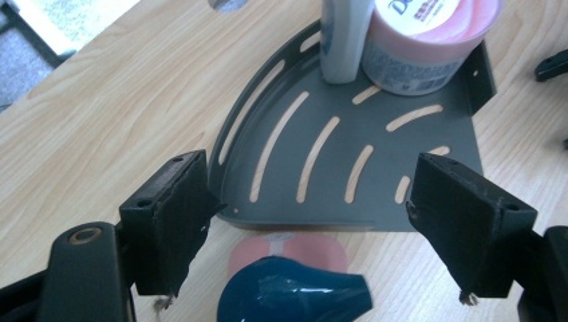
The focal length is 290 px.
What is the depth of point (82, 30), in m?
1.17
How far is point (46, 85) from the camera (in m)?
0.32
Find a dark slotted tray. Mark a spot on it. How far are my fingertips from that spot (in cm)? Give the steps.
Where the fingertips would meet: at (309, 180), depth ≈ 11.4 cm
Dark slotted tray: at (272, 129), depth ≈ 27.0 cm
Forward = object depth − fingertip depth = 27.0 − 11.4 = 15.6 cm
Right of the fingertips ≈ -2.0 cm
Down from the fingertips ≈ -3.7 cm
Total distance = √(forward² + right² + down²) = √(15.6² + (-2.0)² + (-3.7)²) = 16.2 cm
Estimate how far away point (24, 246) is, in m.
0.26
